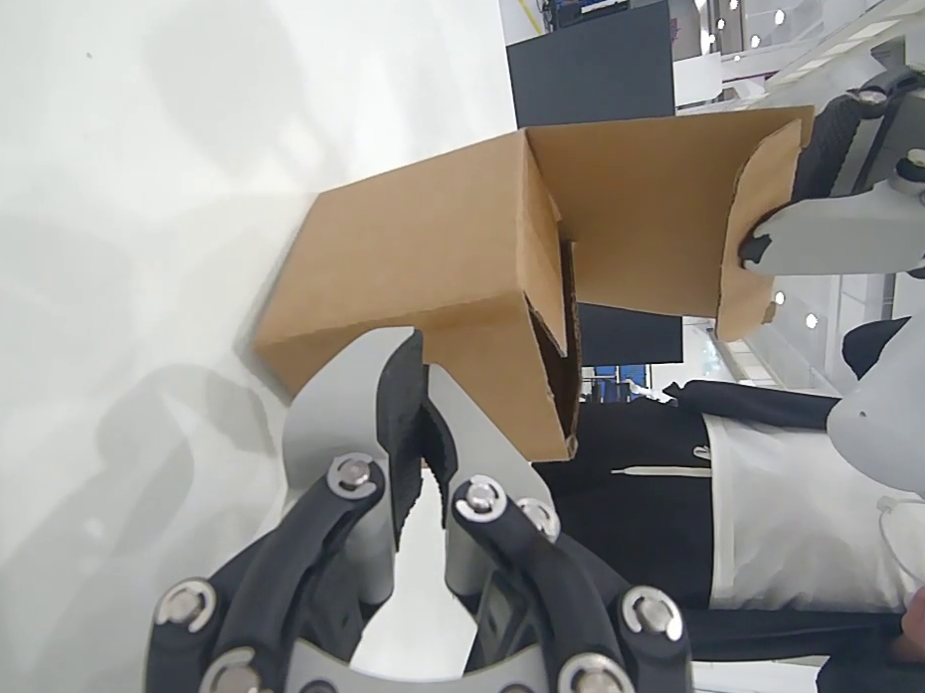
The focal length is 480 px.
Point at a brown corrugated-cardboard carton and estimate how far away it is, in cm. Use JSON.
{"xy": [478, 246], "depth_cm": 14.6}
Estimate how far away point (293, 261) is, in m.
0.176
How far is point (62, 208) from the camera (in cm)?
10.6
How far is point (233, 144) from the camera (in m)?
0.156
